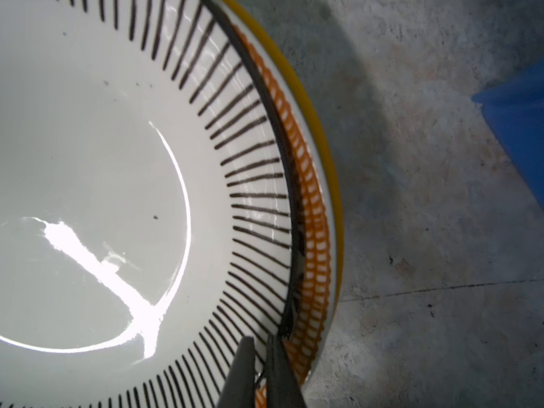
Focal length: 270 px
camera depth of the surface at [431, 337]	0.14 metres
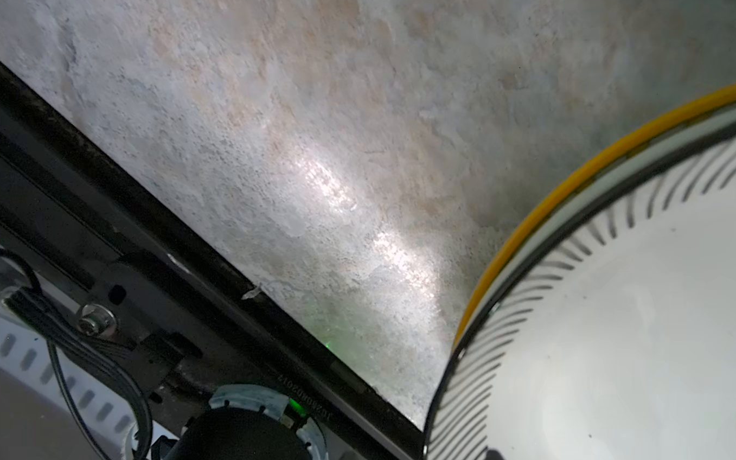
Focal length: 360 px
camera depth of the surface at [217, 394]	0.18 metres
